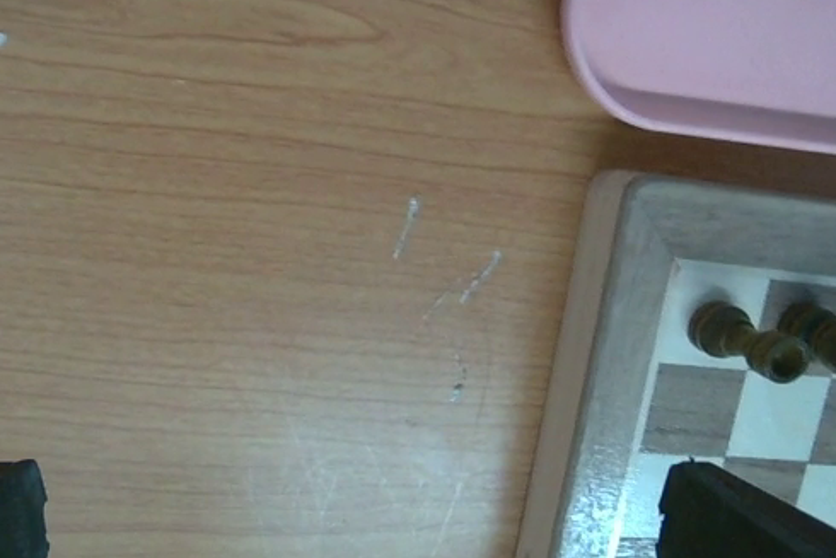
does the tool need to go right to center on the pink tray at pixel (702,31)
yes
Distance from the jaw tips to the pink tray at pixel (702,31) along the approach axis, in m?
0.147 m
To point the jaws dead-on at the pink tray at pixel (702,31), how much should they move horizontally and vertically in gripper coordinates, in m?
0.109 m right / 0.051 m up
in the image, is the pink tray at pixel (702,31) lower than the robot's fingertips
no
